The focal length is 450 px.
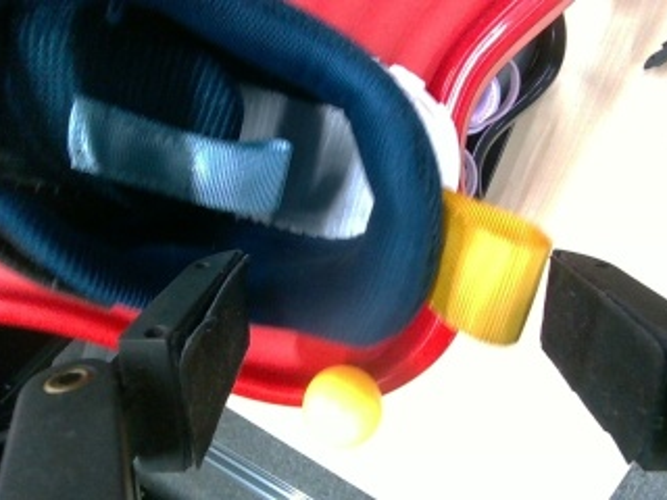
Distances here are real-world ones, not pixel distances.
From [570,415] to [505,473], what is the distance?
9.9cm

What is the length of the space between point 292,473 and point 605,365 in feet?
4.549

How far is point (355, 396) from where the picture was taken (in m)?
0.164

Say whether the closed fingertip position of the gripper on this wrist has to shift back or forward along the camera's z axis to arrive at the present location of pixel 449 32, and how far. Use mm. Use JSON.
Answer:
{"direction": "forward", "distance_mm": 58}

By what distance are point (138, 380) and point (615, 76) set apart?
493 mm

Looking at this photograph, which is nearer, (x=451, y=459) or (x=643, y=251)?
(x=643, y=251)

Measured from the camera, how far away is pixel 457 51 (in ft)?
0.554

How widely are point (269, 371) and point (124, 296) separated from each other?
0.084m

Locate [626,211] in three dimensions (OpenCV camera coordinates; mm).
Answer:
(285, -38, 426)

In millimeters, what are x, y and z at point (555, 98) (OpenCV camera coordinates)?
(219, -149, 435)

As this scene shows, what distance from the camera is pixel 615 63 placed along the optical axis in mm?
414

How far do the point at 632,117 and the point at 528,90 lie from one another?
148mm

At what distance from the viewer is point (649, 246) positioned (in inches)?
16.64

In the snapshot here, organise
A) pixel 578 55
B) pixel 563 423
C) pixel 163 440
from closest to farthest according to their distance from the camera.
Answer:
pixel 163 440 → pixel 578 55 → pixel 563 423

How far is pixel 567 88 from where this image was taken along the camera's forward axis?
1.410 ft

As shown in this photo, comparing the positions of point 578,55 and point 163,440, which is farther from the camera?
point 578,55

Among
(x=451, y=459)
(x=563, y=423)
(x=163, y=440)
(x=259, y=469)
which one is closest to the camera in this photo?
(x=163, y=440)

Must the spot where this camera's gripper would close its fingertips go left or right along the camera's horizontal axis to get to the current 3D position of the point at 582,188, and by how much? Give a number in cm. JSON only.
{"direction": "right", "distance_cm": 23.2}

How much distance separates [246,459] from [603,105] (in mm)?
1306

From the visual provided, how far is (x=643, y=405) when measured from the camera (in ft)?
0.221

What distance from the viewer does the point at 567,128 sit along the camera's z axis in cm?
43.4

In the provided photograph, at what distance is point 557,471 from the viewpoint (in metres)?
0.476

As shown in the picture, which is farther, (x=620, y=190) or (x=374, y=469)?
(x=374, y=469)

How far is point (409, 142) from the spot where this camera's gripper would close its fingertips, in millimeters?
35

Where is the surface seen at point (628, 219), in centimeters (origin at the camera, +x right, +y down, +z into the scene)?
(28.7, -3.0, 42.6)

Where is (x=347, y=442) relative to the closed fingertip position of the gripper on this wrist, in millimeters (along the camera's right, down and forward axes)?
(-10, 62, 50)

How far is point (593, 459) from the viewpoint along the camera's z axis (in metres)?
0.462
